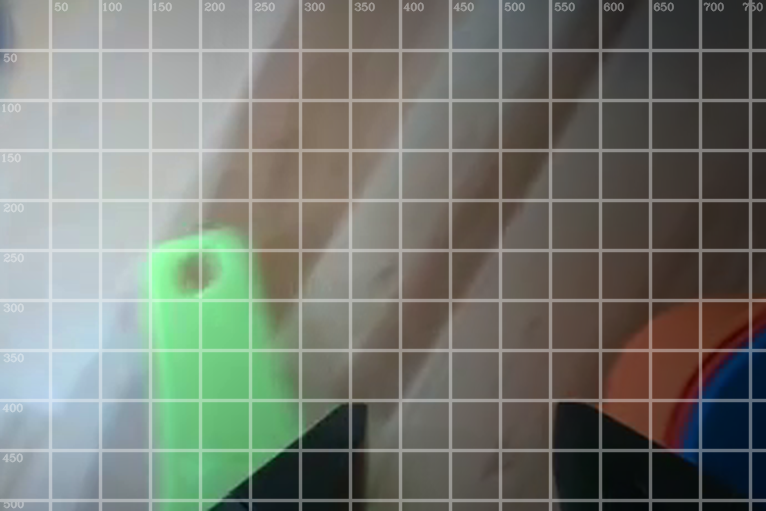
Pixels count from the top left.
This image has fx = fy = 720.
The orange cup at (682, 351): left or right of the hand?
right

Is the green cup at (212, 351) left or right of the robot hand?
left

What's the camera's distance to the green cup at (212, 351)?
191 mm

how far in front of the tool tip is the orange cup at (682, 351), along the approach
80 mm

